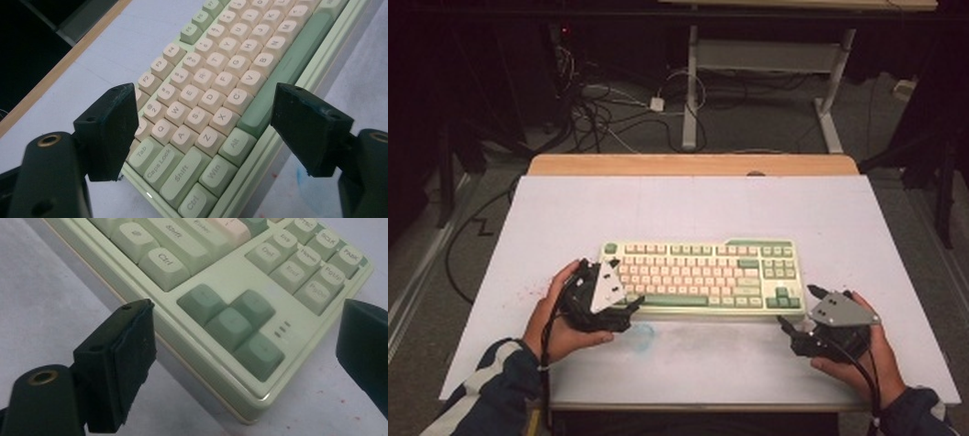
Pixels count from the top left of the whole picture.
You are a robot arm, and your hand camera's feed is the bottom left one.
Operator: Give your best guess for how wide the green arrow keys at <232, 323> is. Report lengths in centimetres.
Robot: I'd put it at 1.9 centimetres.
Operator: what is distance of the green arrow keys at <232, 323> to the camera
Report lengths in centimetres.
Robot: 13.1 centimetres, roughly.
